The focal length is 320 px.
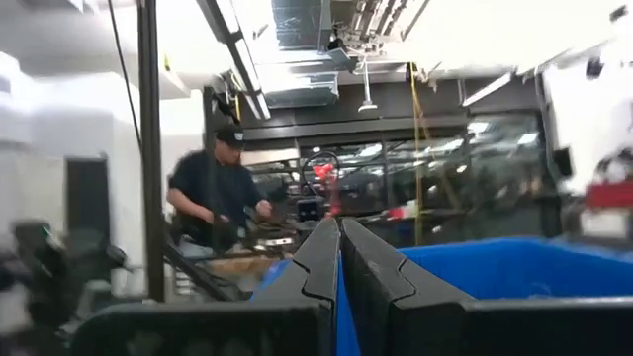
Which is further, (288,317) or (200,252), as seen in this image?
(200,252)

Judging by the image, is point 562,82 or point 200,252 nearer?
point 200,252

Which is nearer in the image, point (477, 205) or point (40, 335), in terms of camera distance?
point (40, 335)

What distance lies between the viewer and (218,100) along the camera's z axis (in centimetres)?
232.5

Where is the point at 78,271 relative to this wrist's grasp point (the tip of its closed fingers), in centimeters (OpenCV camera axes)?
(-58.9, 21.4, 67.4)

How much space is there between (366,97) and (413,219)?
7.183 feet

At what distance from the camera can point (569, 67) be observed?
15.376ft

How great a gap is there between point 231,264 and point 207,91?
1.09 metres

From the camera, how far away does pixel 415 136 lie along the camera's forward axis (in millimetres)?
5434

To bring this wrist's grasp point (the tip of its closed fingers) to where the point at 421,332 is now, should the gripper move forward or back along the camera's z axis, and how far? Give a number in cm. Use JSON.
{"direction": "back", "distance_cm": 6.0}

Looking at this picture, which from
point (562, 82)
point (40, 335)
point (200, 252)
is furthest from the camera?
point (562, 82)

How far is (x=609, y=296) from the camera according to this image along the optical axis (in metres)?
0.38

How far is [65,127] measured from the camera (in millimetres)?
3776

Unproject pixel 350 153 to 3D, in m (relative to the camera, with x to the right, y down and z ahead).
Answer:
(0.616, -0.392, 5.516)

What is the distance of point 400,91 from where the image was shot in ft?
18.27

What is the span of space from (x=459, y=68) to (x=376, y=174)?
216.2 centimetres

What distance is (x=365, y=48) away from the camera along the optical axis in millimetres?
4271

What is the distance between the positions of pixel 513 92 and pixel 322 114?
10.403 ft

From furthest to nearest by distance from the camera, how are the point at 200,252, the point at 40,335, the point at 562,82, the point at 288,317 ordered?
the point at 562,82 > the point at 200,252 > the point at 40,335 > the point at 288,317

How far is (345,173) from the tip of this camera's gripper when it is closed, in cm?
539.1

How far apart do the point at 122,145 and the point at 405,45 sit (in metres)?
3.95

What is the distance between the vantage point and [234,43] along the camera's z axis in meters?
2.67

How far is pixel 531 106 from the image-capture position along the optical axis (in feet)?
17.04

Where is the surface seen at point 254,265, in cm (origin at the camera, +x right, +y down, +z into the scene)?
(-34.1, 50.6, 183.9)

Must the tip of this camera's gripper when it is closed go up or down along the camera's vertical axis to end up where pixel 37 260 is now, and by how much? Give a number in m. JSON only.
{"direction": "down", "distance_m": 0.173}

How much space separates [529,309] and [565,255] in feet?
1.77

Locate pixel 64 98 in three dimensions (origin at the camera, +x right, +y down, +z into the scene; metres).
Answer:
(-2.988, -0.938, 3.818)
